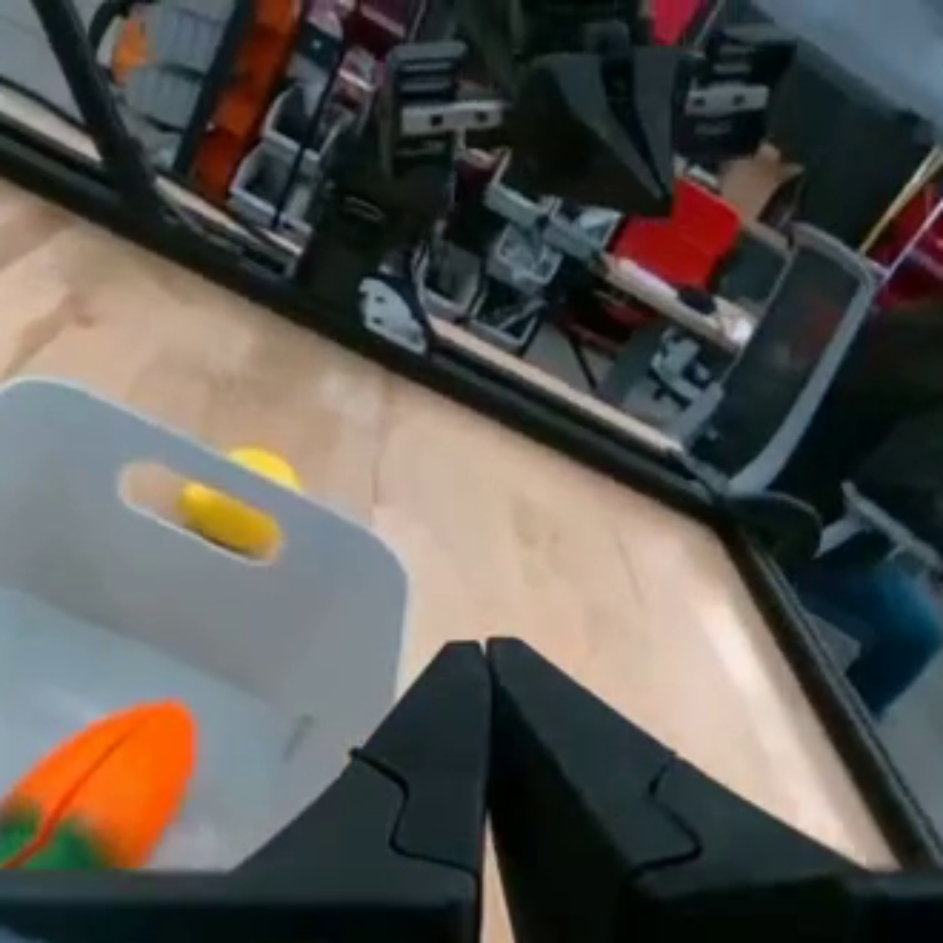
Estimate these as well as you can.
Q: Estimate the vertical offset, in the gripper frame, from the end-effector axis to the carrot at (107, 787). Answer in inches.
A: The gripper should go 3.8 inches down.
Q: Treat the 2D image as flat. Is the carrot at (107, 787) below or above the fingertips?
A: The carrot at (107, 787) appears below the fingertips in the 2D image.
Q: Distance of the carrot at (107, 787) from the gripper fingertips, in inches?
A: Something like 6.6 inches.
